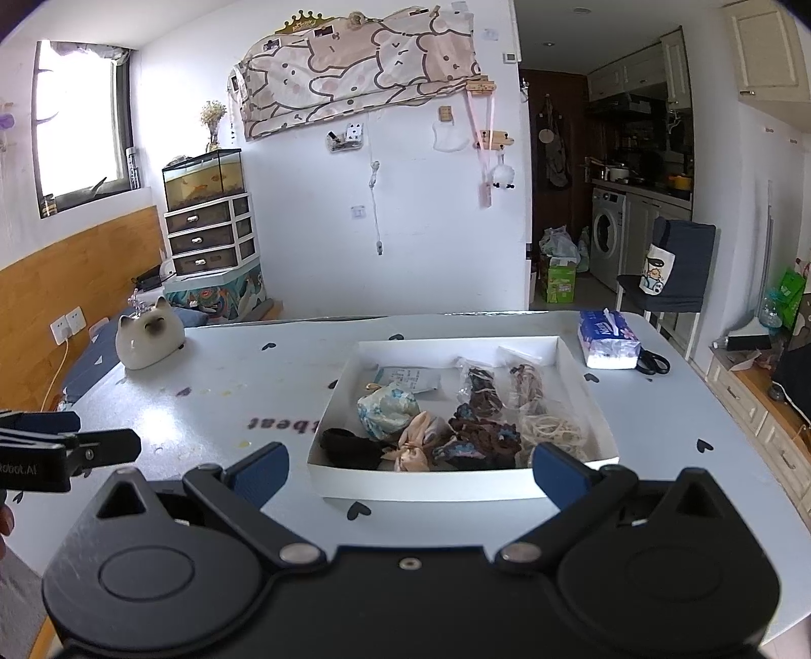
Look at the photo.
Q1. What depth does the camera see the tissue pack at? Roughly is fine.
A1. 526 mm

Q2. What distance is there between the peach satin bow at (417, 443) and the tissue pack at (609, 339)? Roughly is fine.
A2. 341 mm

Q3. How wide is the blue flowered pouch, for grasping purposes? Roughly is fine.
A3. 73 mm

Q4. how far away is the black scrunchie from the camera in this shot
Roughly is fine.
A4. 394 mm

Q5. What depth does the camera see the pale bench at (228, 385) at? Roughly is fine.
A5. 594 mm

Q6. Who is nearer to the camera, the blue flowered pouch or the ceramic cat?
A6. the blue flowered pouch

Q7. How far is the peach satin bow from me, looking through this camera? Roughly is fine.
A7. 404 mm

